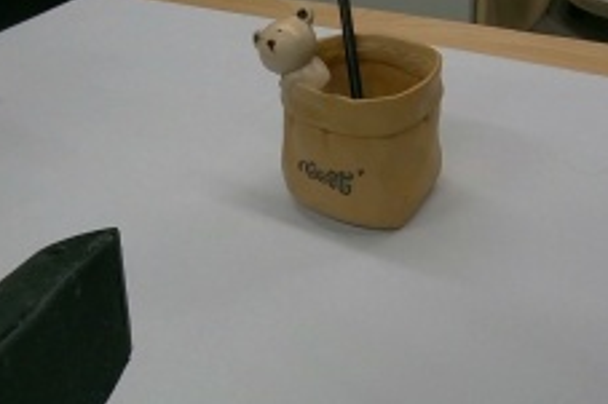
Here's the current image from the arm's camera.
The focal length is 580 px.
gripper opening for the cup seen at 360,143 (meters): 0.074
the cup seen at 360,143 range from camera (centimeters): 26.5
